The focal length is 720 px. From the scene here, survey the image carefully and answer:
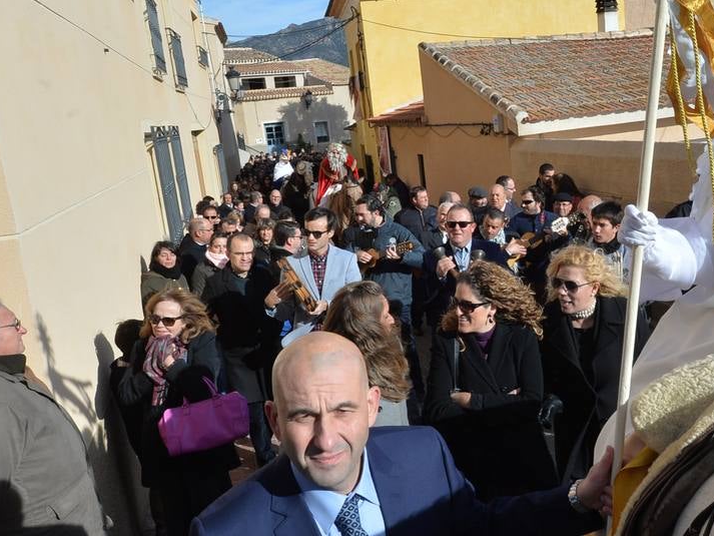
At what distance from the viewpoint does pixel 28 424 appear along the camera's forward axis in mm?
3180

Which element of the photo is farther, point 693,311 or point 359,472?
point 693,311

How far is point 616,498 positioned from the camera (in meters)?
1.63

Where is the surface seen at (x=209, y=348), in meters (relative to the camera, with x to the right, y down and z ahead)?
(-0.81, 0.45, 4.30)

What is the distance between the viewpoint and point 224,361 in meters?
5.29

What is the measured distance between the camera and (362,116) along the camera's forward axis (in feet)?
81.2

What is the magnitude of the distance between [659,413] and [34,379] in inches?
107

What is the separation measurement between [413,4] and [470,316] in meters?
18.3

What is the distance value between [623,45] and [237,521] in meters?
16.3

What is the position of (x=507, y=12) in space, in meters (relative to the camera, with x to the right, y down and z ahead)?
(4.39, -7.48, 20.38)

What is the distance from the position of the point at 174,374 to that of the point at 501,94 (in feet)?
31.7

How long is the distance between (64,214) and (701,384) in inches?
143

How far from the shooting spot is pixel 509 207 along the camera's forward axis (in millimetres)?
7292

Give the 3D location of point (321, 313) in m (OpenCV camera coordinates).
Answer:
(-0.22, 0.30, 5.11)

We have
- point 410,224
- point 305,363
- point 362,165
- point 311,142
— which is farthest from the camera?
point 311,142

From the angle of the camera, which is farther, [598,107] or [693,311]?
[598,107]

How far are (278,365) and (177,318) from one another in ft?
8.76

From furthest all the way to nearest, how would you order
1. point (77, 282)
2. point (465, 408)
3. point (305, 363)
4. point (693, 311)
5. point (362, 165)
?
1. point (362, 165)
2. point (77, 282)
3. point (465, 408)
4. point (693, 311)
5. point (305, 363)

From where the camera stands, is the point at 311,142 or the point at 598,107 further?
the point at 311,142

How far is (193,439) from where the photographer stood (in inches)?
160

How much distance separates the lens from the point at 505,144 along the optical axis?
11957mm

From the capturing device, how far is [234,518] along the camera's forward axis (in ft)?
5.59

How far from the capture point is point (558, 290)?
344cm
